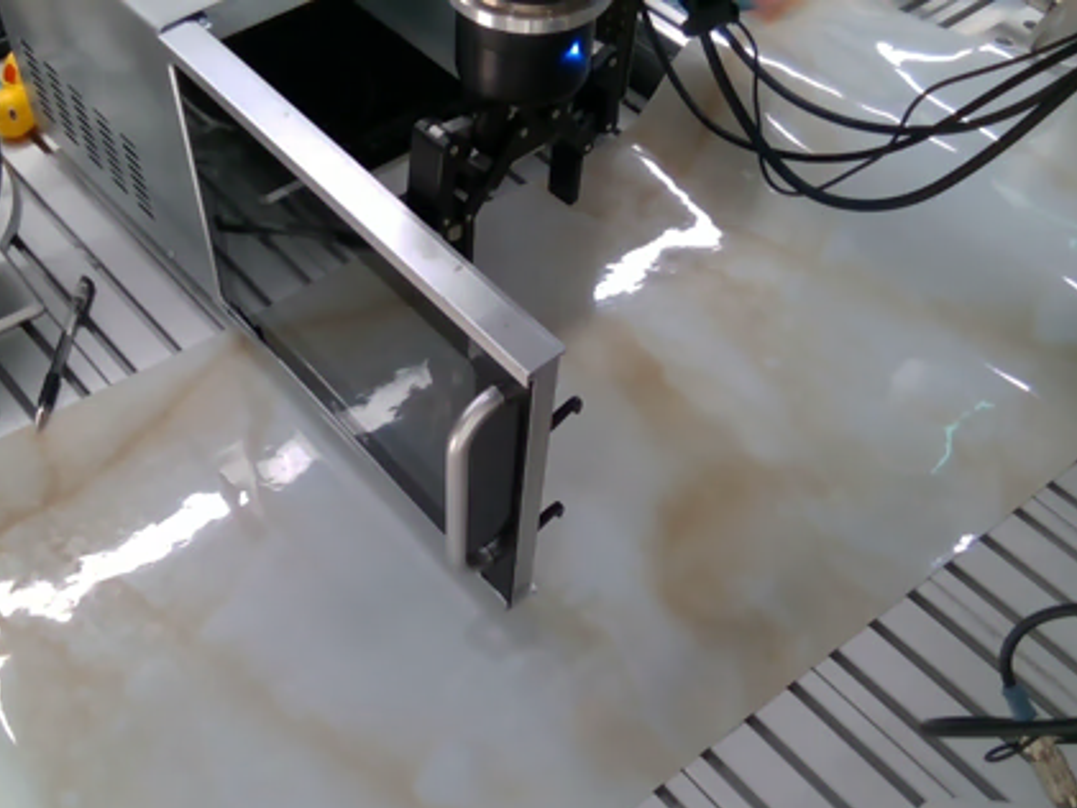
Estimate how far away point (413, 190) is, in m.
0.672
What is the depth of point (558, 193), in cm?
76.1
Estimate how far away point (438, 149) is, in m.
0.635
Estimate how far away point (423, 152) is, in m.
0.647
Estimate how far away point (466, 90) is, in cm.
64.2
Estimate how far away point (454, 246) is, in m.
0.704
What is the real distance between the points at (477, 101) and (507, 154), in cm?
3.9
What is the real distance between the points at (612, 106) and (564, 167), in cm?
4.9
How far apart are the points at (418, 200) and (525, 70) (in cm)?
10.1
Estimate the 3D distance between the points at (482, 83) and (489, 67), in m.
0.012
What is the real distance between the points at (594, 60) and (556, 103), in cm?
4.5
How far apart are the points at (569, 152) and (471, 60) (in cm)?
12.5
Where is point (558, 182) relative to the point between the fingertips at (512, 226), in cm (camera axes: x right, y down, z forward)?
3.0, -3.0, 1.1
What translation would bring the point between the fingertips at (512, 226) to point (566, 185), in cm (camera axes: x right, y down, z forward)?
3.4, -2.7, 0.6
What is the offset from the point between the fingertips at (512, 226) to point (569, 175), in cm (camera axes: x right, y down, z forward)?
3.5, -3.2, -0.1
